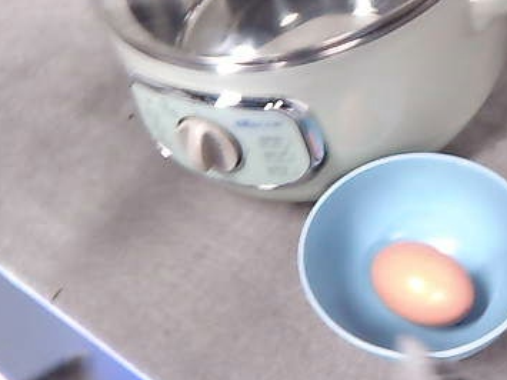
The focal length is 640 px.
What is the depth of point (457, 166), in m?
0.351
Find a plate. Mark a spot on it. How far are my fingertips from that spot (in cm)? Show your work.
Where the fingertips would meet: at (252, 369), depth ≈ 13.4 cm
Plate: at (334, 290), depth ≈ 36.1 cm
Ahead = object depth - fingertip depth = 36.1 - 13.4 = 22.7 cm
Right of the fingertips ≈ 4.6 cm
Down from the fingertips ≈ 0.0 cm
Total distance = sqrt(ahead^2 + right^2 + down^2) = sqrt(22.7^2 + 4.6^2 + 0.0^2) = 23.2 cm
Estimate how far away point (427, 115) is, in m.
0.358
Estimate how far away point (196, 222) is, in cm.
44.1
